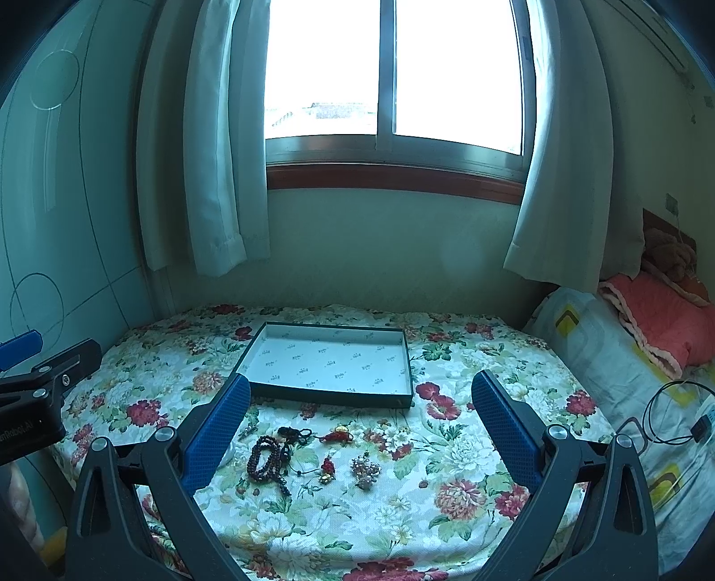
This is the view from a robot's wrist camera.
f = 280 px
Where along the depth axis is pixel (172, 173), counting from the camera?
=> Its depth is about 61.0 centimeters.
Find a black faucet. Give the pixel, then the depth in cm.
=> I don't see the black faucet anywhere in the frame.
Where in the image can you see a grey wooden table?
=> I can't spot any grey wooden table.
Checking: how far is pixel (349, 367) from the red tasselled charm at (340, 436)?
=> Roughly 17.9 centimeters in a straight line.
In this photo, does the sparkly cluster brooch lie less than 70 centimeters from the point the shot was taken from?
=> Yes
Locate a small red pendant with one point.
=> (327, 469)
